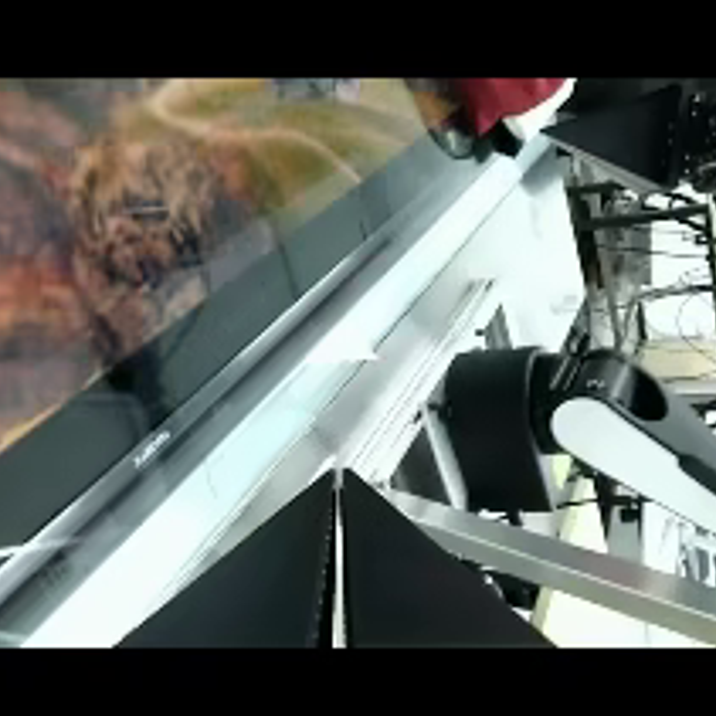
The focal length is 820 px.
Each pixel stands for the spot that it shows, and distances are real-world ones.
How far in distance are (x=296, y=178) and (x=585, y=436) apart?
0.301 meters

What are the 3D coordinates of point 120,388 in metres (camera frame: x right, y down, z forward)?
(-0.124, 0.016, 0.422)

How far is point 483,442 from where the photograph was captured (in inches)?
26.38

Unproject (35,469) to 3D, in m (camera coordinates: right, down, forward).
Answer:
(-0.150, 0.052, 0.374)

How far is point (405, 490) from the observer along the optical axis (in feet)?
1.997

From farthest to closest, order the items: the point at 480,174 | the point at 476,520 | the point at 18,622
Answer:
the point at 480,174 → the point at 476,520 → the point at 18,622

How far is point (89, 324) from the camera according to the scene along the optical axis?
40.7cm

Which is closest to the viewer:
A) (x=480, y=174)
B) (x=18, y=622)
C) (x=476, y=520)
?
(x=18, y=622)

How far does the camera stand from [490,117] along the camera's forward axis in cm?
84.2

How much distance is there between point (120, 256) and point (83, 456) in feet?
0.352

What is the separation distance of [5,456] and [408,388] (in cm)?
35.8

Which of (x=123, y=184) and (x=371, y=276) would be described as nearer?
(x=123, y=184)

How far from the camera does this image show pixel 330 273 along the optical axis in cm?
61.1

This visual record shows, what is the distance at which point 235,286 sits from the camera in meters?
0.511

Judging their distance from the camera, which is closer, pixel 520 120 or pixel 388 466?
pixel 388 466

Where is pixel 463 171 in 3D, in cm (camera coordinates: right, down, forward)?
(10.7, -19.1, 83.9)

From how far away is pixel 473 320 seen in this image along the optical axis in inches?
30.16

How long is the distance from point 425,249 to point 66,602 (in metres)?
0.451

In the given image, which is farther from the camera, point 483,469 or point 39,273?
point 483,469

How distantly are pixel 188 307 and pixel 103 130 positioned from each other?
10.7 cm

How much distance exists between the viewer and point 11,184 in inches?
14.68

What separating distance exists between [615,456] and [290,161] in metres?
0.340

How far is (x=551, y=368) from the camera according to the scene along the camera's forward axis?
2.193 feet
